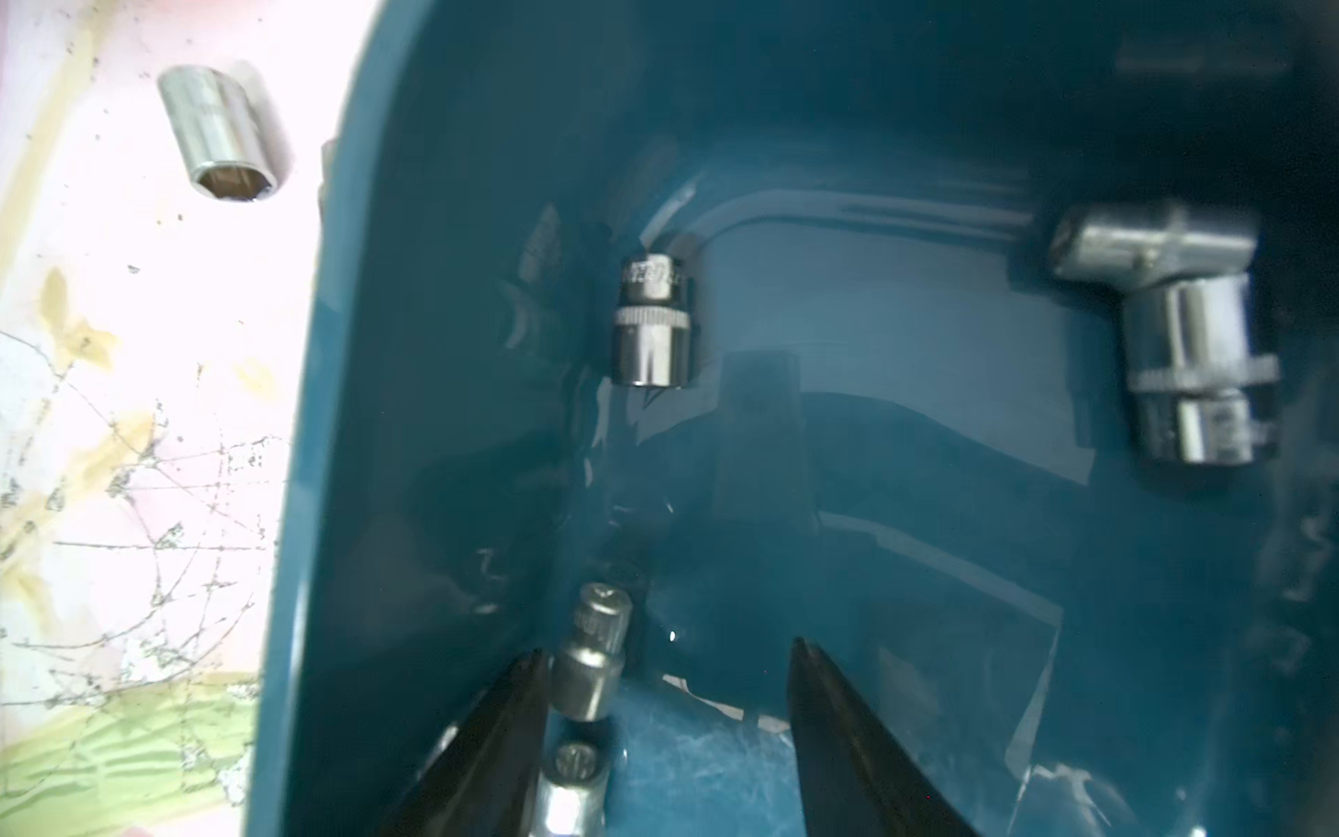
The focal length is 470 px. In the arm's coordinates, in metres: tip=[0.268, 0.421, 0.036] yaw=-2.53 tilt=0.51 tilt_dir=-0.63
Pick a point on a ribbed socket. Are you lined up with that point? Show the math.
Ribbed socket: pixel (652, 323)
Going straight down, the gripper lands at: (678, 638)
Gap right in the picture ≈ -0.003 m
Gap up in the picture ≈ 0.067 m
Picture right, in the arm's axes = (cos(yaw), sin(yaw)) = (cos(-2.53), sin(-2.53)) = (-0.819, -0.574)
Picture up, in the arm's axes = (-sin(yaw), cos(yaw)) = (0.574, -0.819)
Move = gap right × picture right + gap up × picture up = -0.003 × (-0.819, -0.574) + 0.067 × (0.574, -0.819) = (0.041, -0.053) m
Goal = tip + move = (0.268, 0.421) + (0.041, -0.053) = (0.309, 0.368) m
Distance to move = √(0.041² + (-0.053)²) = 0.067 m
Lined up (within 0.02 m)? 0.067 ≥ 0.02, so no
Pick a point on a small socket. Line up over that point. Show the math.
Small socket: pixel (594, 663)
Going straight down, the gripper lands at: (678, 638)
Gap right in the picture ≈ -0.018 m
Gap up in the picture ≈ -0.002 m
Picture right, in the arm's axes = (cos(yaw), sin(yaw)) = (cos(-2.53), sin(-2.53)) = (-0.819, -0.574)
Picture up, in the arm's axes = (-sin(yaw), cos(yaw)) = (0.574, -0.819)
Move = gap right × picture right + gap up × picture up = -0.018 × (-0.819, -0.574) + (-0.002) × (0.574, -0.819) = (0.014, 0.012) m
Goal = tip + move = (0.268, 0.421) + (0.014, 0.012) = (0.282, 0.433) m
Distance to move = √(0.014² + 0.012²) = 0.018 m
Lined up before moving (within 0.02 m)? 0.018 < 0.02, so yes
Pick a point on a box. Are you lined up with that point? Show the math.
Box: pixel (435, 363)
Going straight down, the gripper lands at: (678, 638)
Gap right in the picture ≈ -0.031 m
Gap up in the picture ≈ 0.056 m
Picture right, in the arm's axes = (cos(yaw), sin(yaw)) = (cos(-2.53), sin(-2.53)) = (-0.819, -0.574)
Picture up, in the arm's axes = (-sin(yaw), cos(yaw)) = (0.574, -0.819)
Move = gap right × picture right + gap up × picture up = -0.031 × (-0.819, -0.574) + 0.056 × (0.574, -0.819) = (0.058, -0.028) m
Goal = tip + move = (0.268, 0.421) + (0.058, -0.028) = (0.326, 0.393) m
Distance to move = √(0.058² + (-0.028)²) = 0.064 m
Lined up (within 0.02 m)? 0.064 ≥ 0.02, so no
